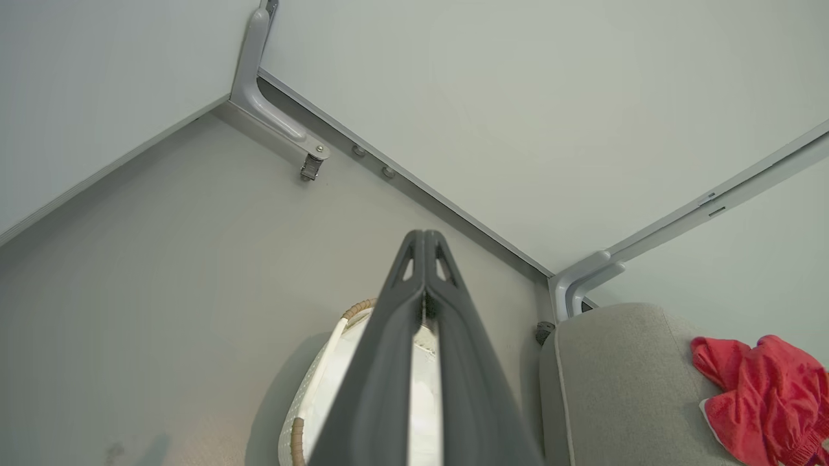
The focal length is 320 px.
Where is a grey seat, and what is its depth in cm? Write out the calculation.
Location: (625, 389)
Opposite edges: (541, 384), (713, 384)
Apparent size = 713 - 541 = 172 px
Real size ≈ 29.1 cm
Depth = focal length * real size / apparent size = 320 * 29.1 / 172 = 54.1 cm
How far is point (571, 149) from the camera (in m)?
0.669
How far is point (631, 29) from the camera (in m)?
0.512
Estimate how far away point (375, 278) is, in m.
0.646
